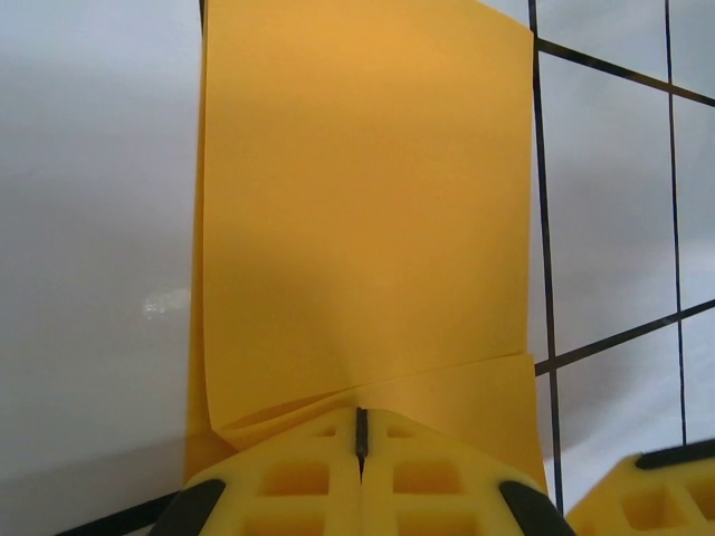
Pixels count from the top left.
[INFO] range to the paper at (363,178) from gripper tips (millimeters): 55
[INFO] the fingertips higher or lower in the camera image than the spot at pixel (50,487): higher
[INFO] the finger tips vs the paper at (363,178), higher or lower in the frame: lower
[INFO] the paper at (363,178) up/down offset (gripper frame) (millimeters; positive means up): 47
